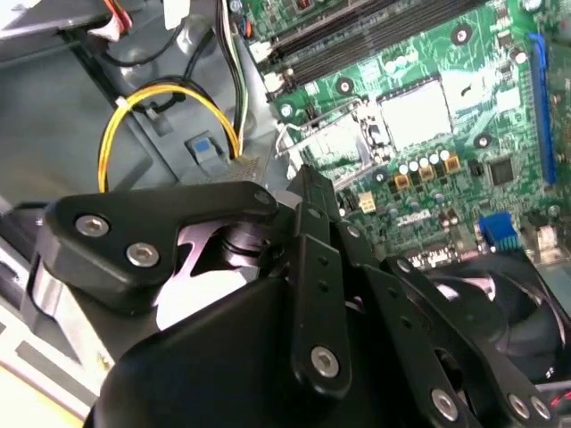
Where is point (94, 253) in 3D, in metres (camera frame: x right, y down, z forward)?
(-0.037, 0.008, 0.068)

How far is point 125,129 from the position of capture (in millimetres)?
266

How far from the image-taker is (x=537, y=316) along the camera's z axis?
0.20 meters

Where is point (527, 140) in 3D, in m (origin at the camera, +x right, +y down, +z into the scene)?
(0.169, -0.049, 0.244)

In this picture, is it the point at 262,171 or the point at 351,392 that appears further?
the point at 262,171

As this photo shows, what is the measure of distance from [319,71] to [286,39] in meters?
0.03

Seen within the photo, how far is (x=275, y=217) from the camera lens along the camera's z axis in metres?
0.12

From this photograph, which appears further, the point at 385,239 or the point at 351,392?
the point at 385,239

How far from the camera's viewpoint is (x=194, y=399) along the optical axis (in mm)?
55

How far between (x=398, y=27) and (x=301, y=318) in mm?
201

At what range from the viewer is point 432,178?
268mm

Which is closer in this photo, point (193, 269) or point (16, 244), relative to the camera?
point (193, 269)

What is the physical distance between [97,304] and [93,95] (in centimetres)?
22.1

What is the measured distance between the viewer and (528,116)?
23.5 cm

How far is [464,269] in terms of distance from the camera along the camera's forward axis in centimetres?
24.6

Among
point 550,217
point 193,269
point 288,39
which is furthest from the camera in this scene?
point 550,217

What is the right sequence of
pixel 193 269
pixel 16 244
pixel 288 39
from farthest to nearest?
pixel 288 39, pixel 16 244, pixel 193 269

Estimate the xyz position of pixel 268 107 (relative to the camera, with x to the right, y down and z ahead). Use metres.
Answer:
(-0.011, -0.076, 0.260)

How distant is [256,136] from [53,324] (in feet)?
0.69

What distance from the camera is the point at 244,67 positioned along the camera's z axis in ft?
0.80

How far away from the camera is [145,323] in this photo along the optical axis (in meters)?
0.07

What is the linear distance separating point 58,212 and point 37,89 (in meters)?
0.18
